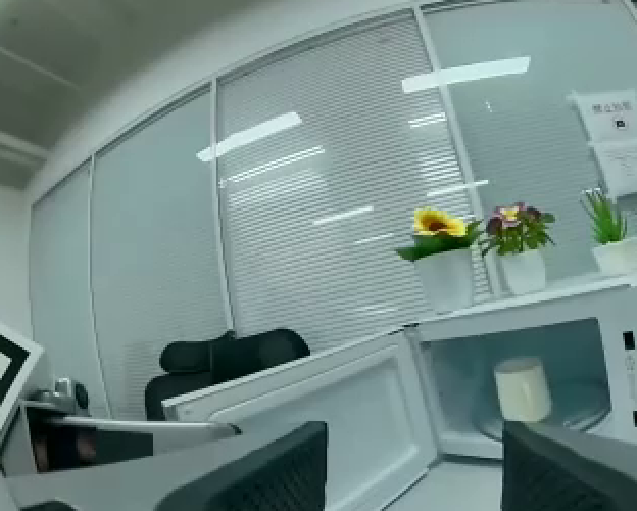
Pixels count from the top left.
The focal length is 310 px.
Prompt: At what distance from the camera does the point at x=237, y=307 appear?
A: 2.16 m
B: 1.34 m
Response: B

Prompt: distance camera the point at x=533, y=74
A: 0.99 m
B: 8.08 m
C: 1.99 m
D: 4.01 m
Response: A

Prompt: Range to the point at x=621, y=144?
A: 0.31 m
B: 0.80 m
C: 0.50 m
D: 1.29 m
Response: B

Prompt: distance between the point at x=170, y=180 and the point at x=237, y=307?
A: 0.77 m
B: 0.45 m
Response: A

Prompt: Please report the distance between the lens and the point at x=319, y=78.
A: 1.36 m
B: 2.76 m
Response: A

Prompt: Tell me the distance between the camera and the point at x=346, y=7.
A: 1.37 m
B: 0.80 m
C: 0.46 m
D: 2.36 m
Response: A

